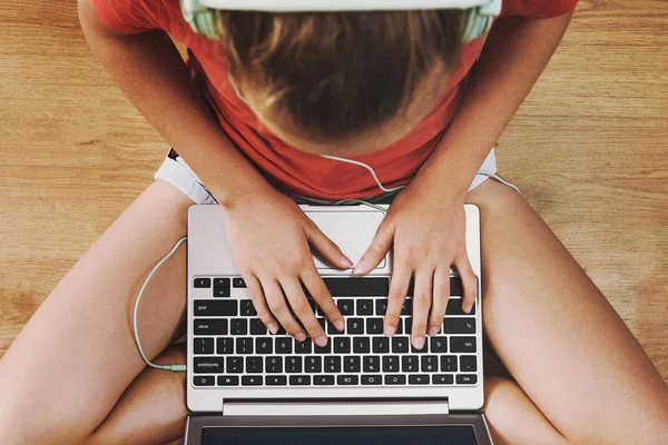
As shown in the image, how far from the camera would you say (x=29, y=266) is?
2.95 feet

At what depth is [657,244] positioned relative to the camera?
2.96 feet

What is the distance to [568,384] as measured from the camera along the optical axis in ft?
2.20

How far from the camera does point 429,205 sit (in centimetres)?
69

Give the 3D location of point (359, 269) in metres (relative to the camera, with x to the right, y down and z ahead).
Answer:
(0.03, 0.05, 0.68)

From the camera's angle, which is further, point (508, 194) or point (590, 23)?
point (590, 23)

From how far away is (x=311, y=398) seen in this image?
0.69 metres

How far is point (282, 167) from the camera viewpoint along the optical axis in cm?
71

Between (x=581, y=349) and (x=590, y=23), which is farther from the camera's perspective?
(x=590, y=23)

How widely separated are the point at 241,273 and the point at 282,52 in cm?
38

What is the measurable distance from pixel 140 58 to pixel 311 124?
0.30 meters

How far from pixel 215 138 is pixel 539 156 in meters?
0.51

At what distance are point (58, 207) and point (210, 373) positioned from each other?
40 cm

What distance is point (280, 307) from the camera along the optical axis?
0.68 meters

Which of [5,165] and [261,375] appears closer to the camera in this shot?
[261,375]

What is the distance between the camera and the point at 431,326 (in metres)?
0.68

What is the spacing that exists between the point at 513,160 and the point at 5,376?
2.43ft

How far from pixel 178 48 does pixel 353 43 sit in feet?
2.05

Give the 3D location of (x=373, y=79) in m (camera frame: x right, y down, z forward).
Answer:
(0.02, -0.09, 0.37)

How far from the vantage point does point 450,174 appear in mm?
680

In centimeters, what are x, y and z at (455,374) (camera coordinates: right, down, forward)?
(14, 18, 69)

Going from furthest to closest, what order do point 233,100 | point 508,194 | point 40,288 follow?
point 40,288 > point 508,194 > point 233,100

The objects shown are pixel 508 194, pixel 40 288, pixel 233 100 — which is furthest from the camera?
pixel 40 288
